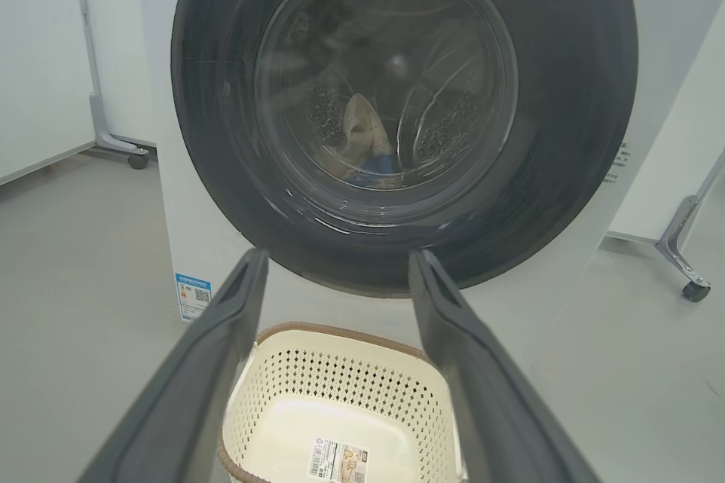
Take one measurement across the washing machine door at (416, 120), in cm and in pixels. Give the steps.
Physical size ≈ 47.3 cm
Endpoints: (178, 120), (628, 120)
Size in the image = 628 - 178 = 450 px
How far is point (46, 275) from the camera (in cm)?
79.2
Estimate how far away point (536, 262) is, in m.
0.463
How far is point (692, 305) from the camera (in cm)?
93.3
